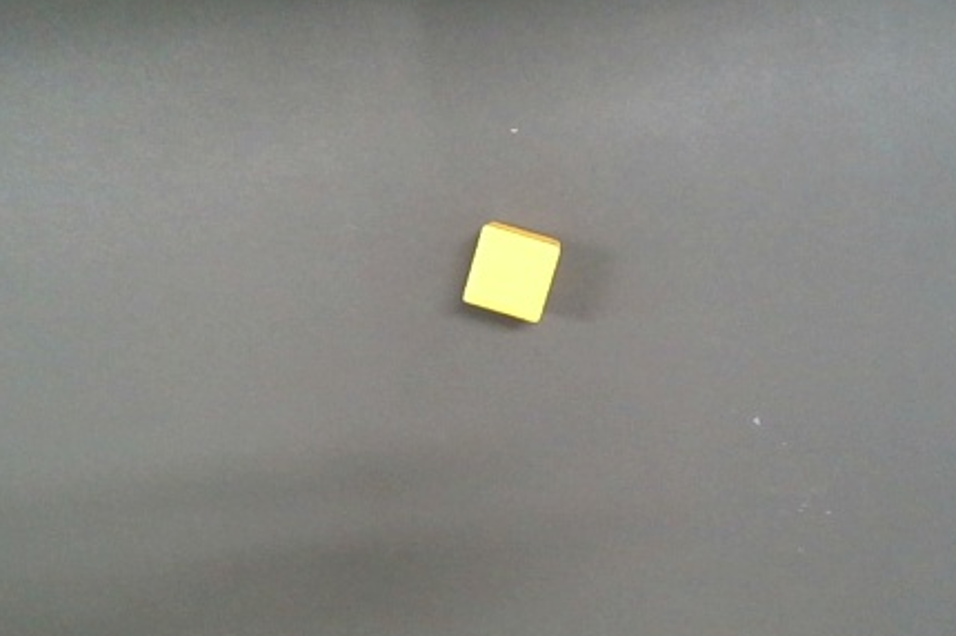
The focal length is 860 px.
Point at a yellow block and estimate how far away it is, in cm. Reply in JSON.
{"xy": [516, 261], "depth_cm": 53.3}
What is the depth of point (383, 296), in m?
0.595
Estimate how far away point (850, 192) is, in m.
0.556
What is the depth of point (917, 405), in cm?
58.3
